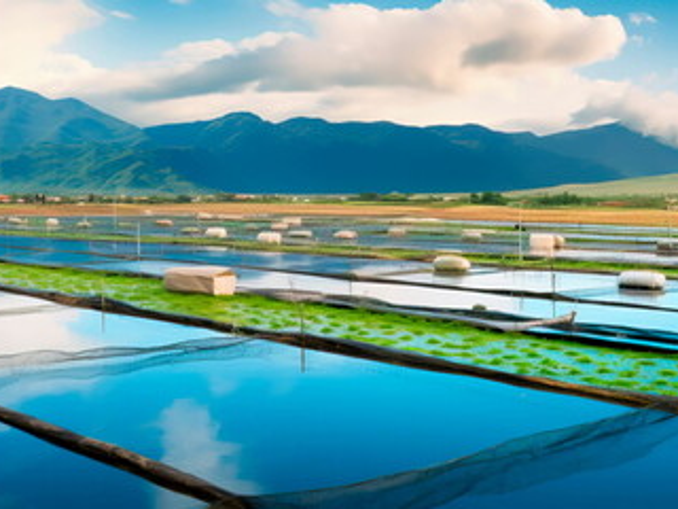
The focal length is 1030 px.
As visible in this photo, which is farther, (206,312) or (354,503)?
(206,312)

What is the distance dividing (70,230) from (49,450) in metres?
55.6

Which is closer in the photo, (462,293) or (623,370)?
(623,370)

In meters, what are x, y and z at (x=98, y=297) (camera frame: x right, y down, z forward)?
(-4.99, 0.90, 21.22)

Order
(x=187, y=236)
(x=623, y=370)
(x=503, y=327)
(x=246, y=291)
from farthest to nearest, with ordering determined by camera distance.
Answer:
(x=187, y=236)
(x=246, y=291)
(x=503, y=327)
(x=623, y=370)

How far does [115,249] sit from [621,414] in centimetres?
3423

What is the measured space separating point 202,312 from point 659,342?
836 cm

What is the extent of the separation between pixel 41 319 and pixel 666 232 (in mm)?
48397

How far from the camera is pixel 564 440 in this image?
30.3 feet

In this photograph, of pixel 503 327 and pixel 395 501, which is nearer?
pixel 395 501

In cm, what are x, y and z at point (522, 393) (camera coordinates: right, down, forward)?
(215, 163, 1210)

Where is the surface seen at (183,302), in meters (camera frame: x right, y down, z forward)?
(-3.22, 0.99, 21.16)

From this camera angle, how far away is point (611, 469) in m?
8.85

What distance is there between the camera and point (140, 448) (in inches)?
387

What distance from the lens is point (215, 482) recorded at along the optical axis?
8.71 metres

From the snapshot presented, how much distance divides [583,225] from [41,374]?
212 ft

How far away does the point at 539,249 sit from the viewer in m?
39.9

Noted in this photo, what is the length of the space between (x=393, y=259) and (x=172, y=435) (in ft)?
81.5

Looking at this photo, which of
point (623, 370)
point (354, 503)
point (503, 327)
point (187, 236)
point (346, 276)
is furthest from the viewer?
point (187, 236)

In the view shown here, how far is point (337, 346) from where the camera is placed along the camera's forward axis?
49.6ft

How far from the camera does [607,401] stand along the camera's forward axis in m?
11.4

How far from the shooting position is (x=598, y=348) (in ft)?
49.2

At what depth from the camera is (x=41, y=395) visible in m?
11.8
